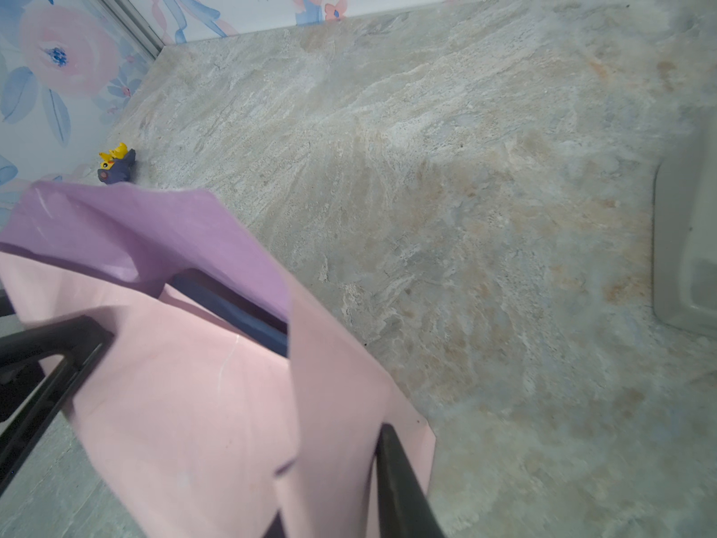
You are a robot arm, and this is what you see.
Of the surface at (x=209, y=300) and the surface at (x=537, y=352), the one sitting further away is the surface at (x=537, y=352).
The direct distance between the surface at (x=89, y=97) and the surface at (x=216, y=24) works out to 27.0 cm.
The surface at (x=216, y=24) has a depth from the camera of 53.5 cm.
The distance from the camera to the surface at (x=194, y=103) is 47.2 cm.
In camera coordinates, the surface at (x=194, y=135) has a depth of 43.7 cm.
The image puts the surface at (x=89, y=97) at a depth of 55.9 cm.
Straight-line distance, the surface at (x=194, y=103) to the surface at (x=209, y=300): 46.1 cm.
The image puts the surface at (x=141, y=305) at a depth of 13.5 cm.
